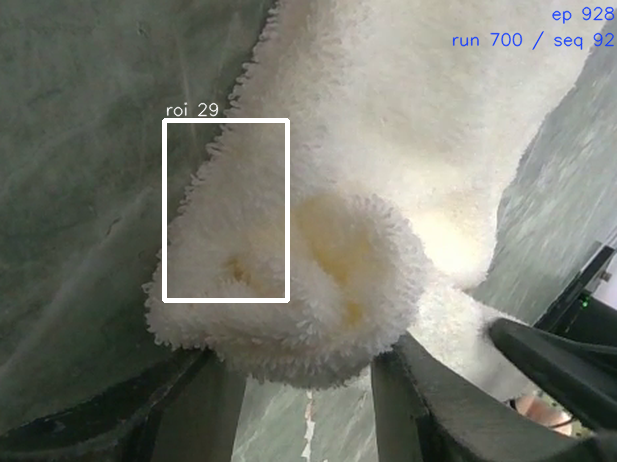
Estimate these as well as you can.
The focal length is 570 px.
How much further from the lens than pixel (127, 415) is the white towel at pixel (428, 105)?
about 6 centimeters
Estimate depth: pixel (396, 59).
about 13 centimeters
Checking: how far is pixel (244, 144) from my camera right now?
about 12 centimeters
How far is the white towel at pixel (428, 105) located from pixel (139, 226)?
about 7 centimeters
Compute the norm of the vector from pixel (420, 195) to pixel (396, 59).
about 4 centimeters
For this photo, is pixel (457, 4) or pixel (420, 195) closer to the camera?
pixel (457, 4)
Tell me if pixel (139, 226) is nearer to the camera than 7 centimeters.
nope
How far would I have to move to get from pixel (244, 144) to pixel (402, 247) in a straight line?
about 4 centimeters
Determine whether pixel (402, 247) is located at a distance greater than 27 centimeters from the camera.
nope
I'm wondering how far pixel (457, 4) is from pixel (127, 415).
about 11 centimeters
